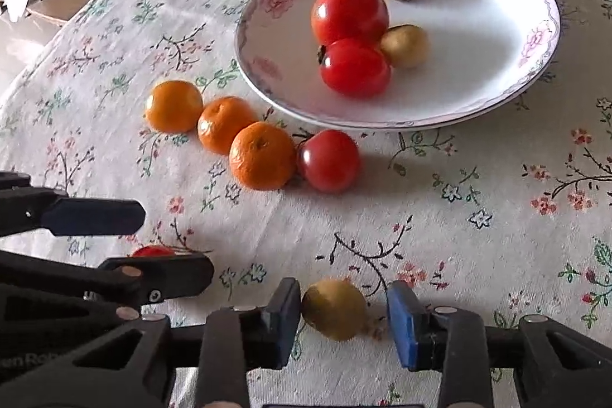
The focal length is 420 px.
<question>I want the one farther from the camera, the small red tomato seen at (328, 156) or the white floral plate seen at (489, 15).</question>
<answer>The white floral plate.</answer>
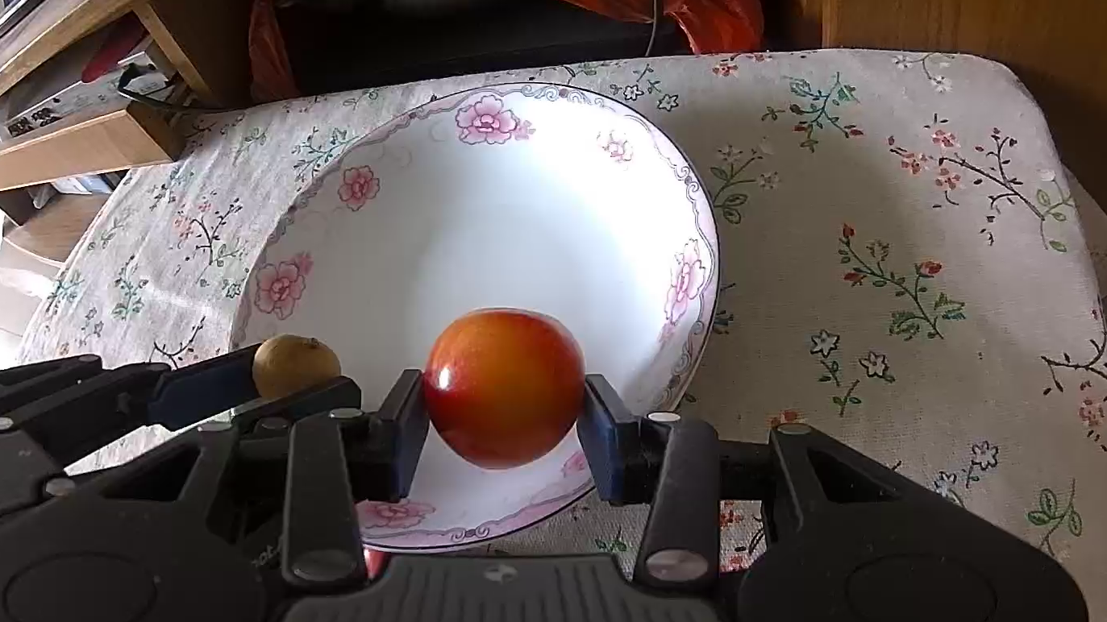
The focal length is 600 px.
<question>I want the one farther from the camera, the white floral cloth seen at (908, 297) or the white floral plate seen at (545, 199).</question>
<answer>The white floral plate.</answer>
